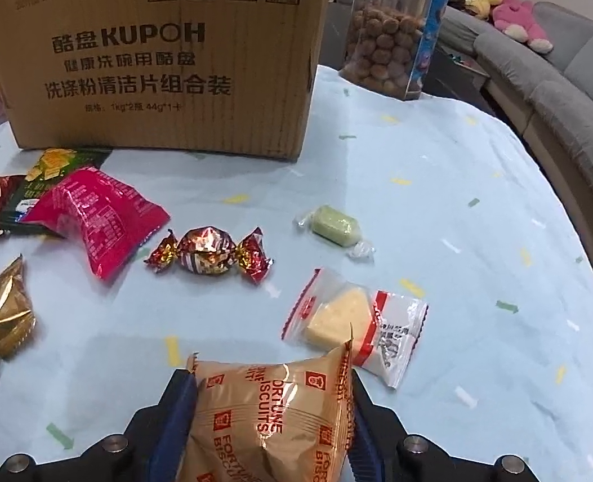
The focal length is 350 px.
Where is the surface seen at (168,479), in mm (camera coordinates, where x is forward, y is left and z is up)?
(67, 31, -59)

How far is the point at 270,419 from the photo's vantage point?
8.9 cm

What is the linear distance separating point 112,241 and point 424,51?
34.1 cm

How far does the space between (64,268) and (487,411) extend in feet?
0.747

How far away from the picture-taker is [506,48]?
45.51 inches

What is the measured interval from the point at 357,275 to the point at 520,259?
0.131 meters

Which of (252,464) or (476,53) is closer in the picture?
(252,464)

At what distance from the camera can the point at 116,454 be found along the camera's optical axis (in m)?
0.061

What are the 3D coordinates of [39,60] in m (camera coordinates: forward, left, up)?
(0.162, 0.166, 0.130)

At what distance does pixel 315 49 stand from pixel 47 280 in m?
0.192

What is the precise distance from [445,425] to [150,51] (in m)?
0.250

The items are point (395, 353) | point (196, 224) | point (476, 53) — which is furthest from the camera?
point (476, 53)

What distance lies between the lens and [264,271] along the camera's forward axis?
164 millimetres

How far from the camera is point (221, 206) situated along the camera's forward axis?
0.198m

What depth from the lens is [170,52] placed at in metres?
0.173

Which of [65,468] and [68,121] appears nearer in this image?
[65,468]

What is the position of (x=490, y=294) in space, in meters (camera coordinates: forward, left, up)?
(0.183, -0.117, -0.028)

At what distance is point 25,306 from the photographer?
130mm

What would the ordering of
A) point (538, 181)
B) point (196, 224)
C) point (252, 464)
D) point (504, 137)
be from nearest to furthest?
point (252, 464), point (196, 224), point (538, 181), point (504, 137)

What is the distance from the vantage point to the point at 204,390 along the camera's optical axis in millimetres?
102

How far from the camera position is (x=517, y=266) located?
0.670 feet

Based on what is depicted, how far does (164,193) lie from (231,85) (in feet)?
0.254

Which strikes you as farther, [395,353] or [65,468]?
[395,353]
